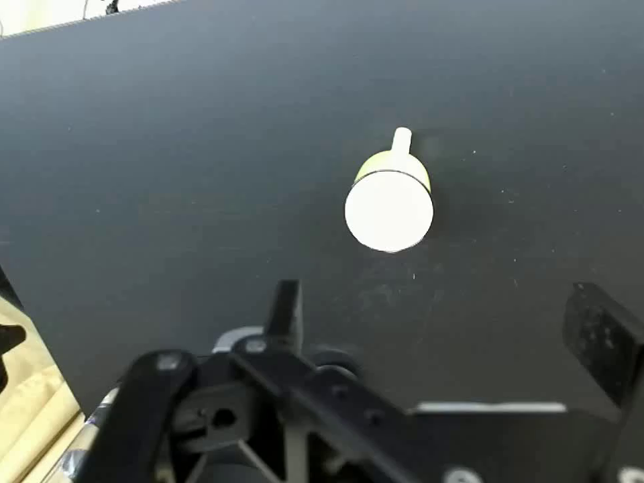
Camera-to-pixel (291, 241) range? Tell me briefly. 25.6 inches from the camera.
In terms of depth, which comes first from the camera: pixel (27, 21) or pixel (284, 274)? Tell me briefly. Closer: pixel (284, 274)
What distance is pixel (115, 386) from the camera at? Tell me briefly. That's 33.1 inches.
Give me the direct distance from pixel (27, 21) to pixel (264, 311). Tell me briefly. I get 46.9 inches.
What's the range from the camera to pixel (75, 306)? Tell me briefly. Roughly 30.3 inches from the viewpoint.
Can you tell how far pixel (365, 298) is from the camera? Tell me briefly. Approximately 26.5 inches.
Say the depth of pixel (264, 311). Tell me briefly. Depth: 28.1 inches.
